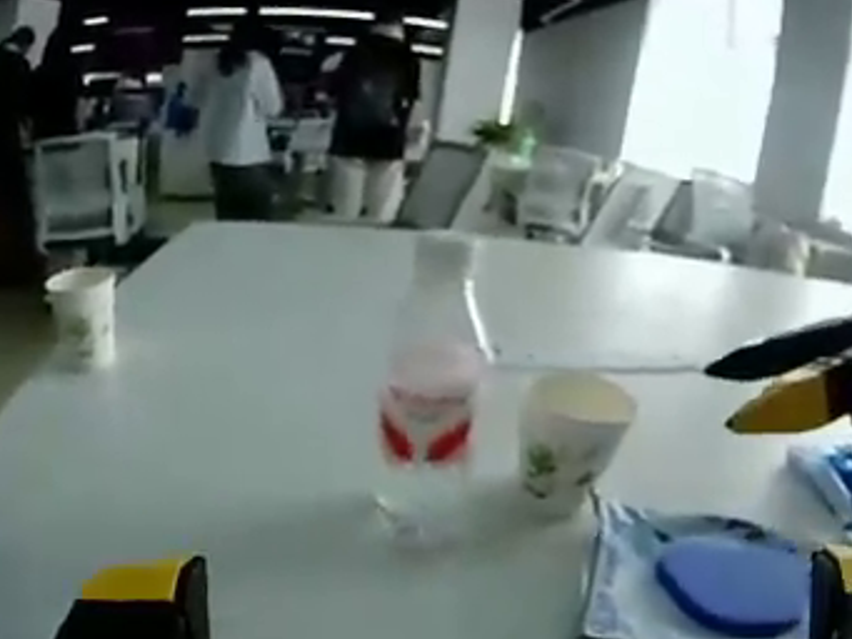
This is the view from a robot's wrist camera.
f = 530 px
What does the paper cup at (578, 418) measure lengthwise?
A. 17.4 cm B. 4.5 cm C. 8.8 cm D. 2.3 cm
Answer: C. 8.8 cm
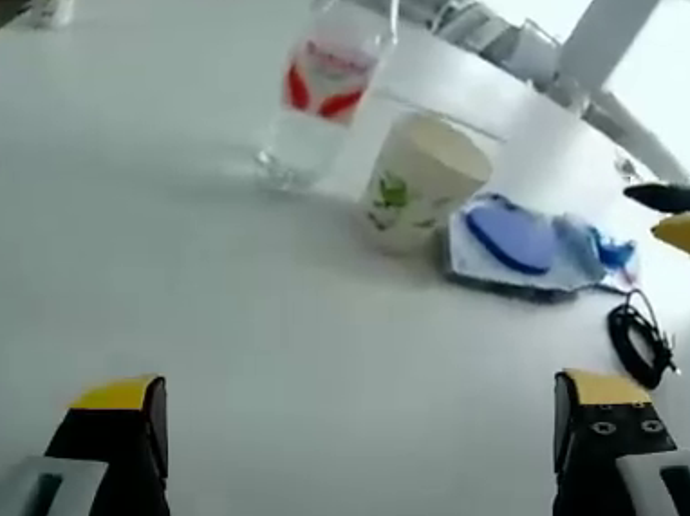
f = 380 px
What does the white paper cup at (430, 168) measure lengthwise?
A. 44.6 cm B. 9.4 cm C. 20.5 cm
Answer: B. 9.4 cm
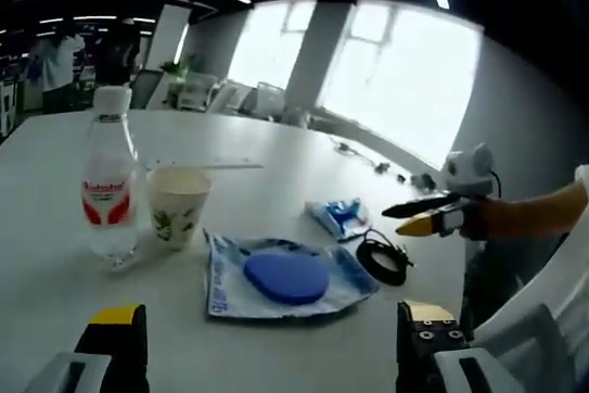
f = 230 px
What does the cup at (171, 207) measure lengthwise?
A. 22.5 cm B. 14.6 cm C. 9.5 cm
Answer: C. 9.5 cm
